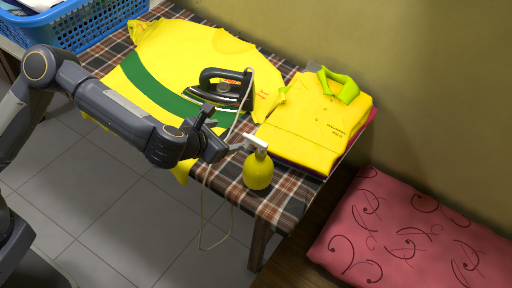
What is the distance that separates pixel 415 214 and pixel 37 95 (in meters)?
1.231

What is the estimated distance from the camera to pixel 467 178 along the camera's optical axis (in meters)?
1.393

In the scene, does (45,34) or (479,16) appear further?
(45,34)

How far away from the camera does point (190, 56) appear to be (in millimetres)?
1449

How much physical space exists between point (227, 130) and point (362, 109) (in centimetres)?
43.5

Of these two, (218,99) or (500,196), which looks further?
(500,196)

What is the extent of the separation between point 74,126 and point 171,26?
0.900m

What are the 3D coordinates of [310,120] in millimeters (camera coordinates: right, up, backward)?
(167, 72, -1236)

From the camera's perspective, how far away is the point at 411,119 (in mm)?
1368

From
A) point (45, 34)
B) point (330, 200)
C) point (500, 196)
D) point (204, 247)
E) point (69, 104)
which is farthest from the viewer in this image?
point (69, 104)

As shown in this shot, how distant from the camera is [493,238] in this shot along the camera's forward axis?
1.399 metres

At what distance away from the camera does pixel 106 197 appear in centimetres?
185.5

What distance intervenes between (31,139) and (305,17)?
1.509 m

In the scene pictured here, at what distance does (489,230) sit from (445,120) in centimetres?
45.9

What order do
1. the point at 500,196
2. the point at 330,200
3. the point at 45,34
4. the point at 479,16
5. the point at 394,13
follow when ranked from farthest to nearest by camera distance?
the point at 330,200 → the point at 500,196 → the point at 45,34 → the point at 394,13 → the point at 479,16

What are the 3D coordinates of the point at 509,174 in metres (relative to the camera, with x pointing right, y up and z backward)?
(0.811, -0.098, -1.289)

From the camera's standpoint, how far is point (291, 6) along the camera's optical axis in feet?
4.429

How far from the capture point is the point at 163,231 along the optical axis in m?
1.777

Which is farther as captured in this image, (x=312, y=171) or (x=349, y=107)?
(x=349, y=107)

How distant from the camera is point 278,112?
4.083 ft

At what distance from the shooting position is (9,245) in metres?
1.011

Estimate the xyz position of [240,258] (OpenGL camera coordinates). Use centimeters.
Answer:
(-6.7, -49.2, -173.2)

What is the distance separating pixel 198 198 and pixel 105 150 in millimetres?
546
